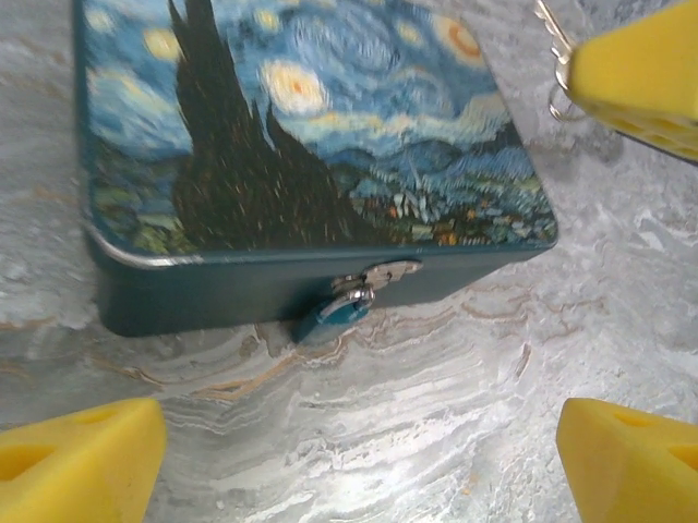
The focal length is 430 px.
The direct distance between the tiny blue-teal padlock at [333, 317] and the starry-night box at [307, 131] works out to seven centimetres.
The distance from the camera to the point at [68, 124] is eighteen centimetres.
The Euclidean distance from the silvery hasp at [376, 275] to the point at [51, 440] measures ten centimetres.
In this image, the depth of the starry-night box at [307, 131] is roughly thirteen centimetres.
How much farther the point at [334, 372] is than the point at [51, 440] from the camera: twelve centimetres.
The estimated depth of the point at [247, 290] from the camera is thirteen centimetres.
